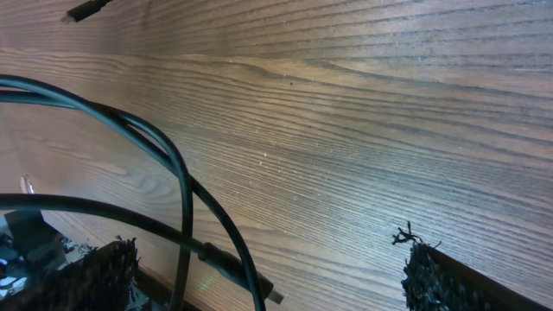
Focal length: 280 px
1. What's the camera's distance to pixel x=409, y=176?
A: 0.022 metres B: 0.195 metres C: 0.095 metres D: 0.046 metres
B
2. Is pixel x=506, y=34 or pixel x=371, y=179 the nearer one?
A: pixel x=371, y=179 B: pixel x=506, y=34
B
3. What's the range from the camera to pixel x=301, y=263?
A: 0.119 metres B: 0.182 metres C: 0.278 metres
C
